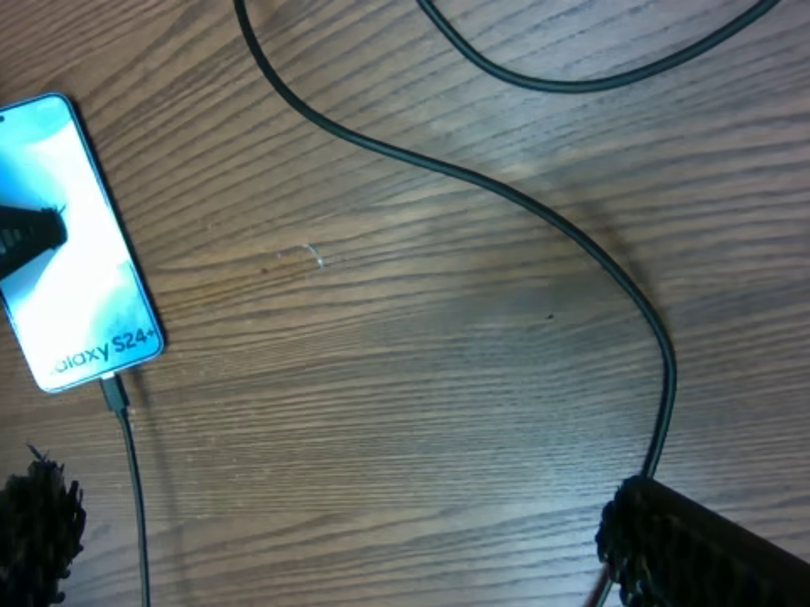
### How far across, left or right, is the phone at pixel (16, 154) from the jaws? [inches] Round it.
Left: 8 inches.

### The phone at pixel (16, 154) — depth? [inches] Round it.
12 inches.

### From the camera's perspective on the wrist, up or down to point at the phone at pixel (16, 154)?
Up.

